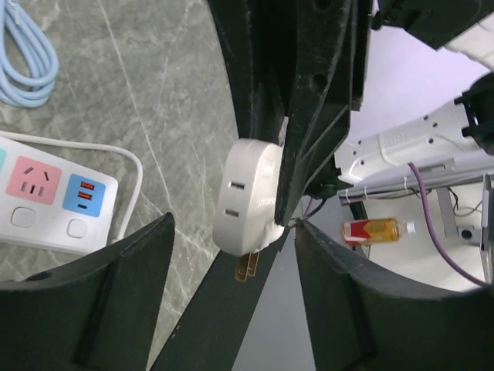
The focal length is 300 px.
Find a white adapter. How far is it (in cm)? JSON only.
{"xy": [244, 227], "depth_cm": 13.5}
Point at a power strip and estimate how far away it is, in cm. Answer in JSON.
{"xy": [57, 202], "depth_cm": 26.0}
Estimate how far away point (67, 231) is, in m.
0.262
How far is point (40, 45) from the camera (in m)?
0.280
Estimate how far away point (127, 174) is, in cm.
35.5
